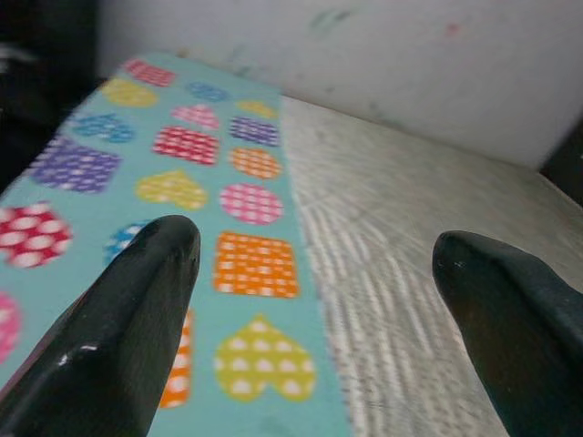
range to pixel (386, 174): 1.08 m
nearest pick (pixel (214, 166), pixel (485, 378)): pixel (485, 378)
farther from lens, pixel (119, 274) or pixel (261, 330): pixel (261, 330)
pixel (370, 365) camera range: 0.51 m
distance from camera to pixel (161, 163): 0.74 m
